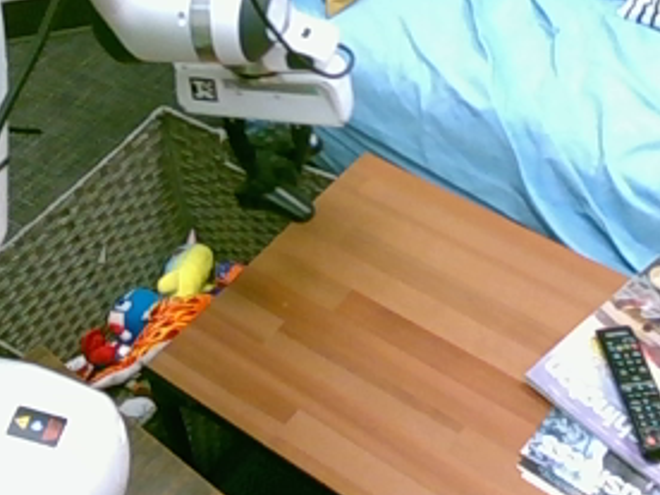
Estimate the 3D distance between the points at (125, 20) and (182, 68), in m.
0.195
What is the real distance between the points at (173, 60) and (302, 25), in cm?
17.3
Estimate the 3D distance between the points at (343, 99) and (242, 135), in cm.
14.5
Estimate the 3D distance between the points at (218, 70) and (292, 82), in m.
0.085
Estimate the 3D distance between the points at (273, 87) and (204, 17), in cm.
19.0
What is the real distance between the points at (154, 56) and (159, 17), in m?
0.042
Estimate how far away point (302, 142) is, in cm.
108.4
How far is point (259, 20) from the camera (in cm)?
85.7
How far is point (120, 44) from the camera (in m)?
0.877
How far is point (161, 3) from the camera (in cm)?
85.9
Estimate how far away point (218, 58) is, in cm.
88.8
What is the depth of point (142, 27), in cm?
86.5
